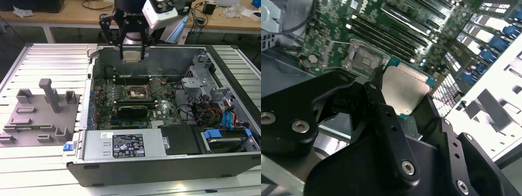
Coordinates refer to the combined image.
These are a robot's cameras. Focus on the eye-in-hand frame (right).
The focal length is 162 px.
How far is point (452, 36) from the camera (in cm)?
33.5
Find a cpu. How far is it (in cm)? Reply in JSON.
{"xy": [406, 92], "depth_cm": 14.4}
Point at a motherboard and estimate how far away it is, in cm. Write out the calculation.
Position in the image: (395, 24)
Edge pixels: (305, 38), (455, 38)
Size in pixels = 455 − 305 = 150 px
Actual size ≈ 32.5 cm
Distance from the camera = focal length × actual size / size in pixels = 162 × 32.5 / 150 = 35.1 cm
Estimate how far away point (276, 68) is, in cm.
35.1
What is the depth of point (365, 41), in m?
0.349
